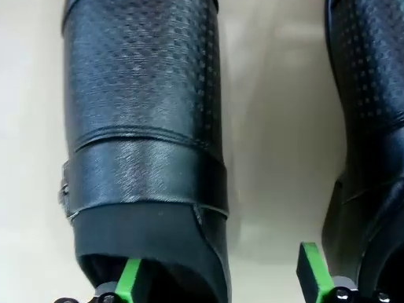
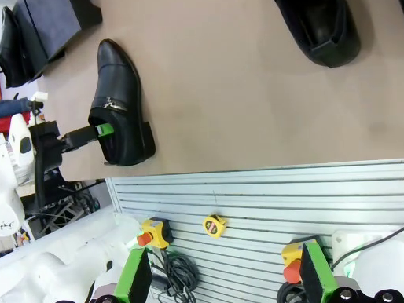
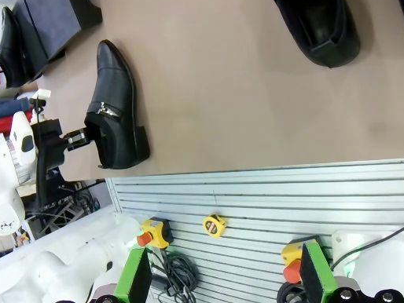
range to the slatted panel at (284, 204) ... 58.9 cm
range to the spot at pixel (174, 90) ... 51.2 cm
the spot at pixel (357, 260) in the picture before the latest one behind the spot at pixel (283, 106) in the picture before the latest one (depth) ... 7.1 cm
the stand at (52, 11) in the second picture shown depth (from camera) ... 57.6 cm
